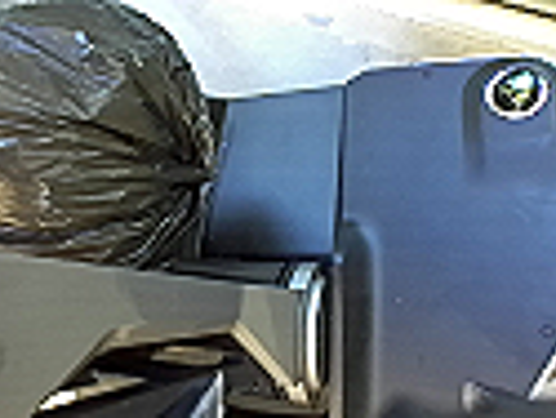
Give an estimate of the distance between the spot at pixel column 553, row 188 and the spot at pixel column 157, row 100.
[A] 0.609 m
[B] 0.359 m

B

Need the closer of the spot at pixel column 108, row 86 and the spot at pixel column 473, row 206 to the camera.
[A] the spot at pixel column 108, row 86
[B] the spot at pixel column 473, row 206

A

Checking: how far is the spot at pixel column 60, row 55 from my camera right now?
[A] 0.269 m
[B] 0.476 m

A

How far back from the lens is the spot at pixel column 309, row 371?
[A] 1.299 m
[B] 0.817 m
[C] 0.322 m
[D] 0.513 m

C

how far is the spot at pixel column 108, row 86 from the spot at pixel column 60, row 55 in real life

0.034 m.

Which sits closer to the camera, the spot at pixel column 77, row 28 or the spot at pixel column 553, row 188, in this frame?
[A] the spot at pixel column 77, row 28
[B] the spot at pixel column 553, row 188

A

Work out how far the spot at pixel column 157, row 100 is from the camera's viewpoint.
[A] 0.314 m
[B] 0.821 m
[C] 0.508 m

A

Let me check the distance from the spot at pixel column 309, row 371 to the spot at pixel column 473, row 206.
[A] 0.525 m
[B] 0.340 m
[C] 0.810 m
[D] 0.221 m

D

